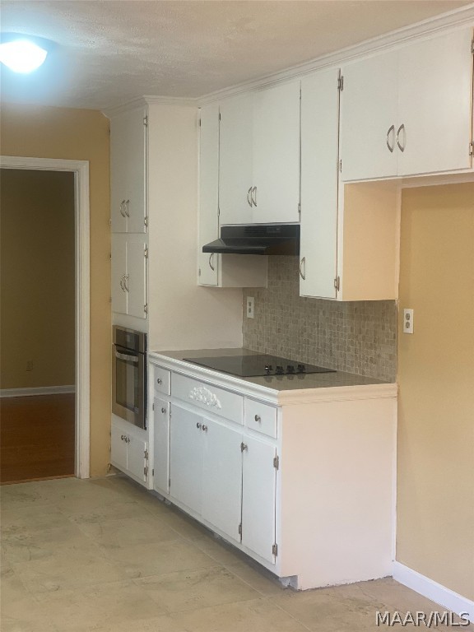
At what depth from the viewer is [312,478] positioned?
143 inches

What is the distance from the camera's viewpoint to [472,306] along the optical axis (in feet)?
10.9

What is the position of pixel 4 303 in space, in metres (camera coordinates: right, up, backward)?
(-2.30, 0.13, -8.02)

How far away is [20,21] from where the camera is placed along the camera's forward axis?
126 inches

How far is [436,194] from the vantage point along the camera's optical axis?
3482 mm

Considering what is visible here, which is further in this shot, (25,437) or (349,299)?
(25,437)

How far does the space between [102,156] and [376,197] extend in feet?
7.70

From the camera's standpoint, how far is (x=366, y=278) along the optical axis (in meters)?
3.69

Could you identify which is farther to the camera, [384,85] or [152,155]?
[152,155]

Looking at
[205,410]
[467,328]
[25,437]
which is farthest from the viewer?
[25,437]

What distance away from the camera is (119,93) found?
15.4 feet

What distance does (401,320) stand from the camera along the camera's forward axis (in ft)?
12.2

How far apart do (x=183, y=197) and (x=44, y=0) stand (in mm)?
2132

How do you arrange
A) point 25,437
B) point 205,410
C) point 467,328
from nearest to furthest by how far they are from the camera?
point 467,328 → point 205,410 → point 25,437

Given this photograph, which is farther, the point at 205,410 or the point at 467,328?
the point at 205,410

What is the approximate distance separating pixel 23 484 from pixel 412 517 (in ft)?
8.92

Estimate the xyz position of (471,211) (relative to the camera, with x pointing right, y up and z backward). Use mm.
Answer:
(954, 424, -3301)

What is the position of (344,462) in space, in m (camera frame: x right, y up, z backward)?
(0.49, -0.67, -3.70)

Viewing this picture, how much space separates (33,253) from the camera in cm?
809

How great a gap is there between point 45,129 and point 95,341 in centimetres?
142

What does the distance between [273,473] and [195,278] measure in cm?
173

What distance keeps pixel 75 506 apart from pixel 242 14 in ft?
10.1

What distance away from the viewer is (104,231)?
17.8ft
